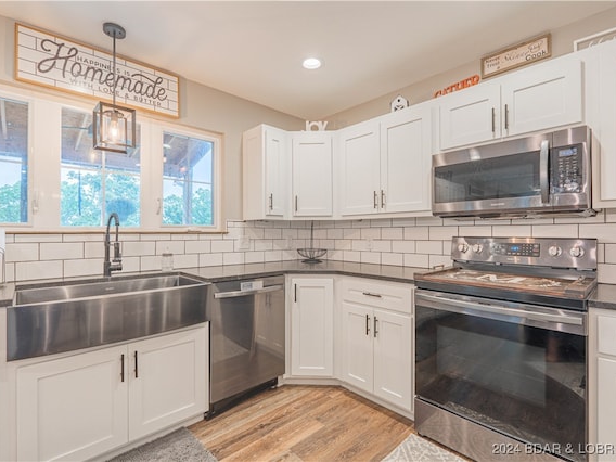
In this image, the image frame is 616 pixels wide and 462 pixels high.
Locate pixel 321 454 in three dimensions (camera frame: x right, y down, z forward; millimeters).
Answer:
(72, 1242, 1774)

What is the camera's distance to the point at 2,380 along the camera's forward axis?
139cm

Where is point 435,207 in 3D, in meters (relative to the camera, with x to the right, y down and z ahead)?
(0.85, -0.16, 2.15)

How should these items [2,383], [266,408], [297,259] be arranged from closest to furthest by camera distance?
[2,383] → [266,408] → [297,259]

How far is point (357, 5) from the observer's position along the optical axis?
182 cm

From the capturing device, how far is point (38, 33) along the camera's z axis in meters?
1.94

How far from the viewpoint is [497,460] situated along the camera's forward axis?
5.41ft

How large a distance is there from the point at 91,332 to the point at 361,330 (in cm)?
168

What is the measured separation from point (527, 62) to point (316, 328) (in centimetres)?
235

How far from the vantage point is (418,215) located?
7.62 feet

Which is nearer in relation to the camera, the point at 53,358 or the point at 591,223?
the point at 53,358

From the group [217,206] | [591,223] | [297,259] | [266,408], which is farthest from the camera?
[297,259]

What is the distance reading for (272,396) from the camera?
239cm

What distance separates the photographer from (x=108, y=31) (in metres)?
1.98

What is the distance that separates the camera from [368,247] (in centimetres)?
300

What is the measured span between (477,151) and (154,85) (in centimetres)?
234

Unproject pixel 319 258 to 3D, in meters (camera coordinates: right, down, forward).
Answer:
(0.11, 0.29, 3.33)

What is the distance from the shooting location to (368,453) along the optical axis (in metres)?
1.79

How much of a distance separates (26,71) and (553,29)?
3.26 m

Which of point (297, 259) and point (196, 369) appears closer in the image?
point (196, 369)

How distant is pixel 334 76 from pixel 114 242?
2089mm

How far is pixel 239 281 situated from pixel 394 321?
1090mm

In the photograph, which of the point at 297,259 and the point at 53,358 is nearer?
the point at 53,358
